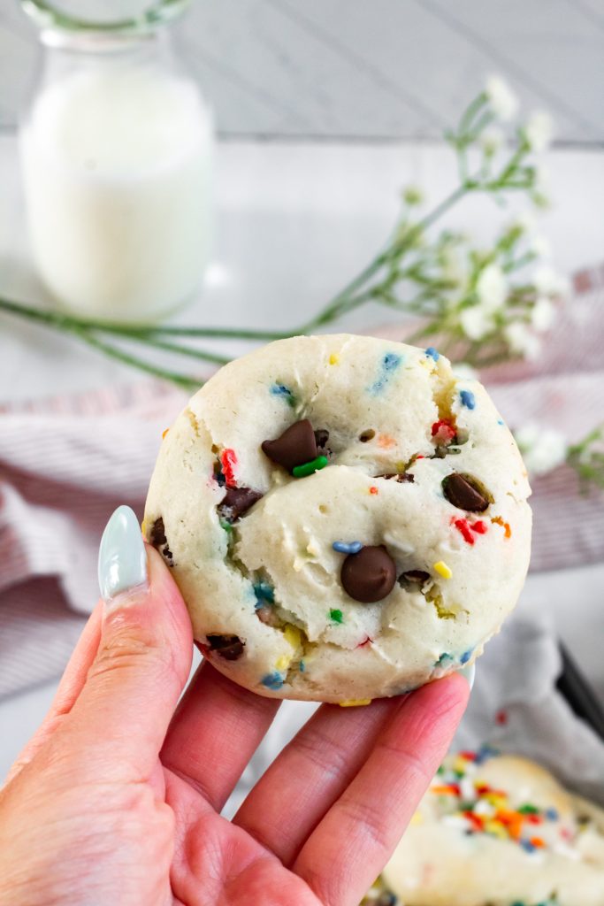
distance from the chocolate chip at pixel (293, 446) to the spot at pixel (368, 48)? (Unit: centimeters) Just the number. 31.4
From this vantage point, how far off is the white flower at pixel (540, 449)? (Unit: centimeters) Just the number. 49.0
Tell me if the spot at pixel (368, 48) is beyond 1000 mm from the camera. nope
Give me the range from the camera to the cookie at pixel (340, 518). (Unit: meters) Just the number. 0.329
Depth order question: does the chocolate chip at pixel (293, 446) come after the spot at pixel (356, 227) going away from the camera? nope
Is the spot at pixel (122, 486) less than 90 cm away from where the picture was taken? yep
